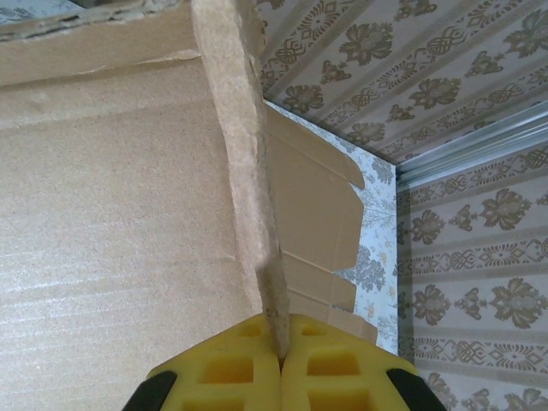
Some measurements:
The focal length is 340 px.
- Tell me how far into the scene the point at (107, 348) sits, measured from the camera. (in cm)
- 15.9 centimetres.
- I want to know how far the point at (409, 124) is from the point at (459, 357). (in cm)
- Roughly 37.7 centimetres in a straight line.
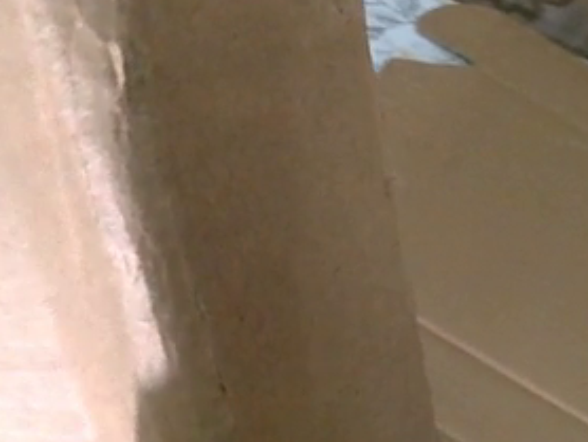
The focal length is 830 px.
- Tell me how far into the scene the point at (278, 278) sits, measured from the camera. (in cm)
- 8.3 centimetres.
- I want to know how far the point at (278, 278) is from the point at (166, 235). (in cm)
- Roughly 1.5 centimetres in a straight line.
